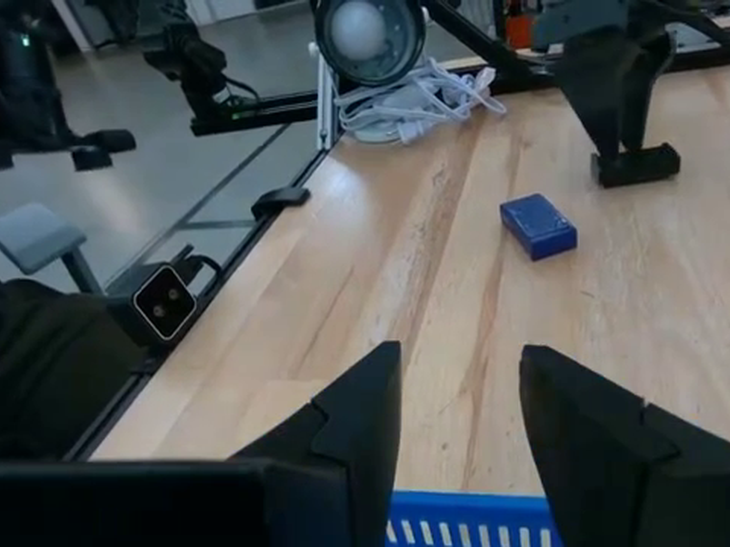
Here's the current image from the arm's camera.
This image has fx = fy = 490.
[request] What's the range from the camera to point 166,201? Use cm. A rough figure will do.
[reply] It's roughly 298 cm from the lens.
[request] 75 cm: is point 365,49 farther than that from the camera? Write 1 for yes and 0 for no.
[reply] 0
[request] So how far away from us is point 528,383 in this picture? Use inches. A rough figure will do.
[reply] Its depth is about 4 in.
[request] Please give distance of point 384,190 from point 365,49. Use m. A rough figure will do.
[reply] The distance is about 0.15 m.
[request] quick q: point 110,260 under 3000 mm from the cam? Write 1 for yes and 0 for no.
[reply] 1
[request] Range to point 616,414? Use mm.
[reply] Its depth is about 66 mm.
